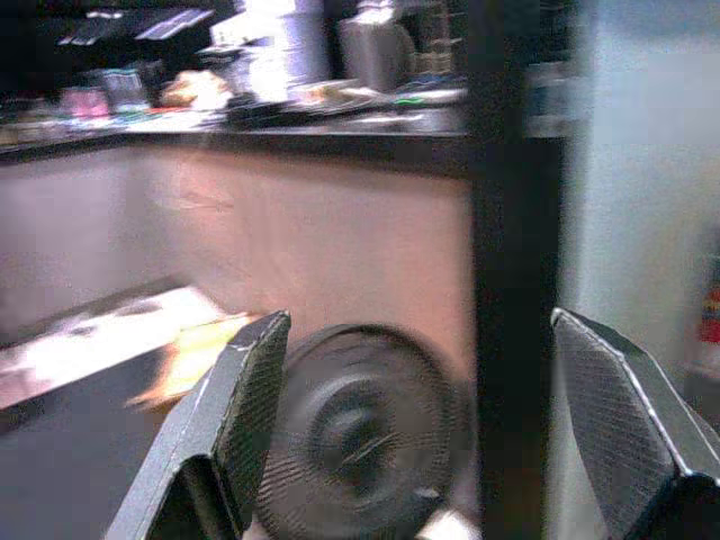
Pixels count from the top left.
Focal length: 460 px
Please compare the spot at 597,383 and the spot at 313,361 and say which is nearer to the camera.
A: the spot at 313,361
B: the spot at 597,383
=> B: the spot at 597,383
Please compare the spot at 613,431 and the spot at 336,412 and say which is nearer to the camera.
A: the spot at 613,431
B: the spot at 336,412
=> A: the spot at 613,431
Please compare the spot at 311,460 and the spot at 223,516 and say which is nearer to the camera.
A: the spot at 223,516
B: the spot at 311,460
=> A: the spot at 223,516
Depth reading at the spot at 415,509?
A: 34.2 centimetres
B: 66.0 centimetres
=> B: 66.0 centimetres
